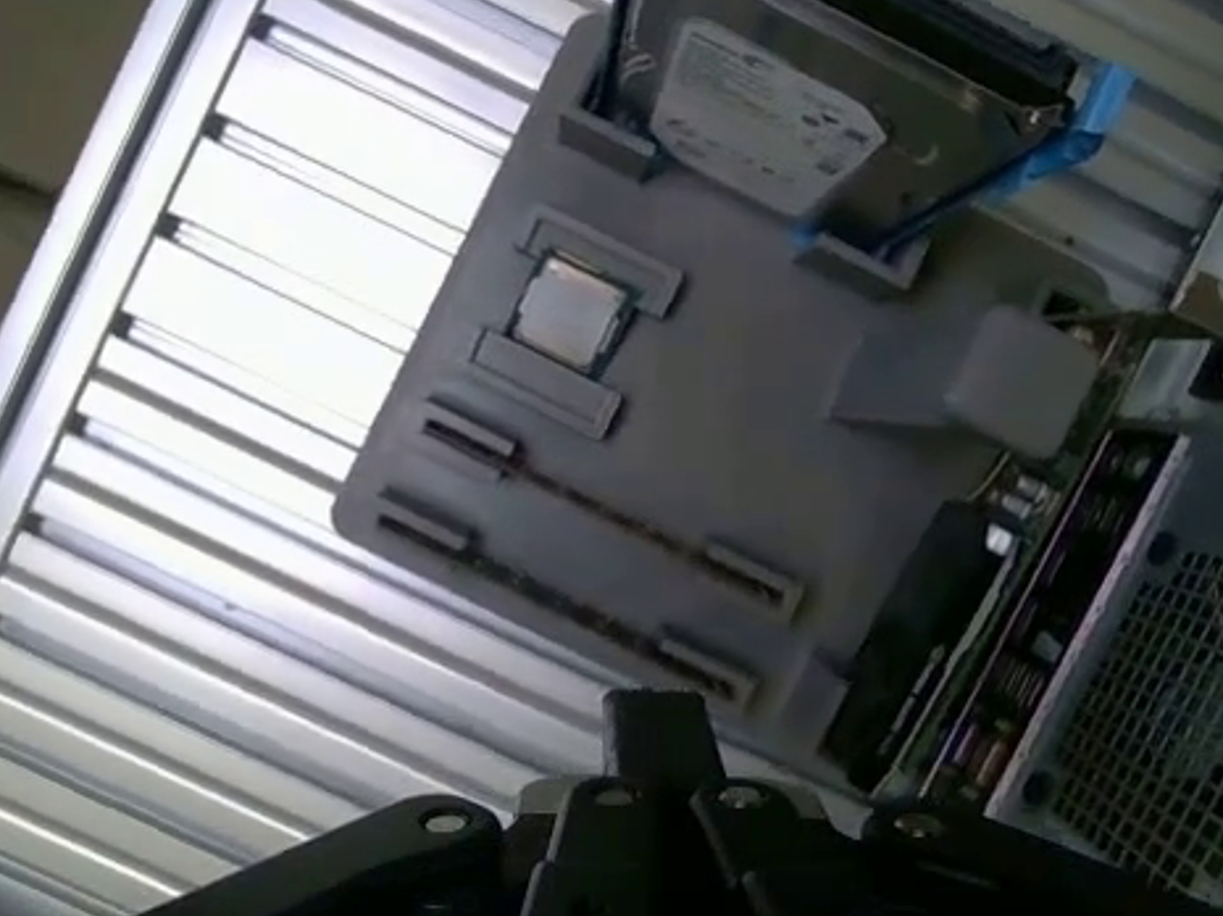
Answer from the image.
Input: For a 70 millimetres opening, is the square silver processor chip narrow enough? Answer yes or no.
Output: Yes
